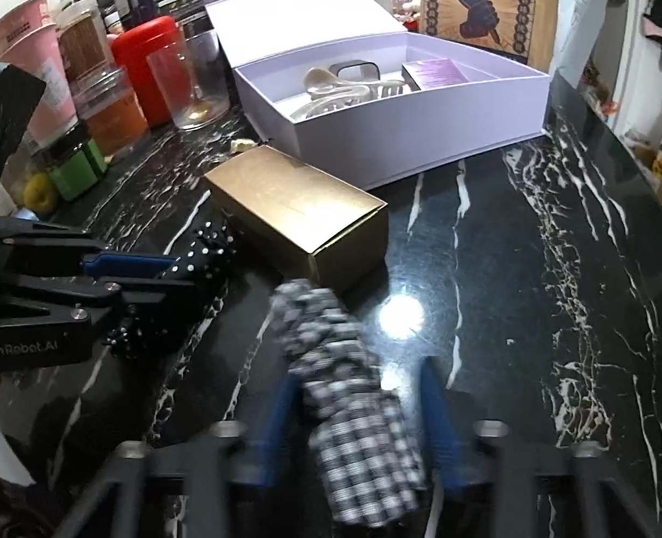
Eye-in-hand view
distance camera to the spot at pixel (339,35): 32.3 centimeters
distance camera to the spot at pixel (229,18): 33.9 centimeters
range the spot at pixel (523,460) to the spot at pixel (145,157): 41.4 centimeters
